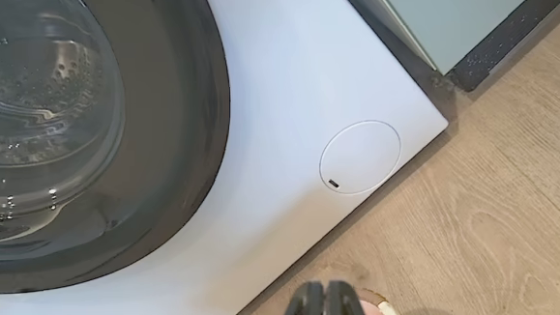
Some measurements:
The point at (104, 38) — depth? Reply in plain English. It's 465mm away.
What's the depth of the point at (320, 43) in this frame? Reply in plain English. 527mm, roughly.
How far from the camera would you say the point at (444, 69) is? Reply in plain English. I'd estimate 596mm.
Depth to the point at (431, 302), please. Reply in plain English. Around 545mm.
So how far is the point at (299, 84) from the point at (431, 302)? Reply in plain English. Looks like 300mm.
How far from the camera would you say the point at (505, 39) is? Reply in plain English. It's roughly 611mm from the lens.
